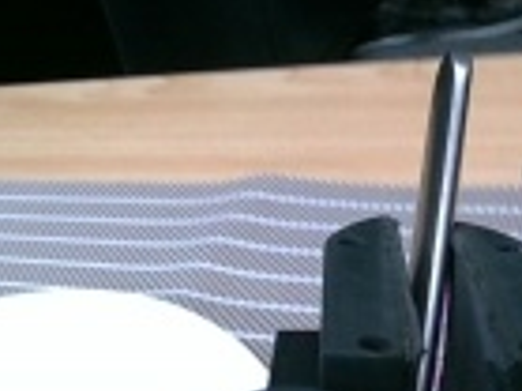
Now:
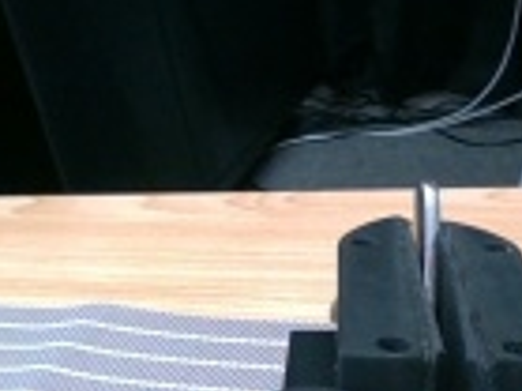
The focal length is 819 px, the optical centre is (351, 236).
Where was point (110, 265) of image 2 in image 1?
[265, 139]
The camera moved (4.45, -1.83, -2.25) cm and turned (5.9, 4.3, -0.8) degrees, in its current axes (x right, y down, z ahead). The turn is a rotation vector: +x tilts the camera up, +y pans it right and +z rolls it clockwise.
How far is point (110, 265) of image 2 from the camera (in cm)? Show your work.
Match in image 1: (265, 139)
Lens distortion: small
Corrected for the turn = (265, 139) rotated by (-5.9, -4.3, 0.8) degrees = (204, 222)
Parallax in x = 204 - 110 = 94 px
Pixels from centre = 204 - 351 = -147 px
Depth = (focal length · move right - pixels from centre · move ahead) / parallax = (819 · 4.45 - (-147) · (-2.25)) / 94 = (3644.55 - 330.75) / 94 = 3313.8 / 94 = 35.3 cm
